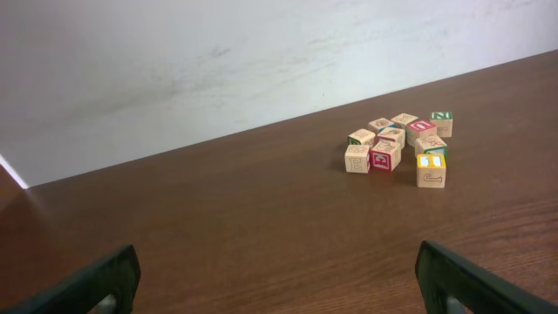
<question>If I'm looking through this camera, how far away is the point at (x=466, y=195)?</question>
<answer>32.4 cm</answer>
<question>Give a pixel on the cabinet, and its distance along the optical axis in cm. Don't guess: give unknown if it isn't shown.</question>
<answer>unknown</answer>
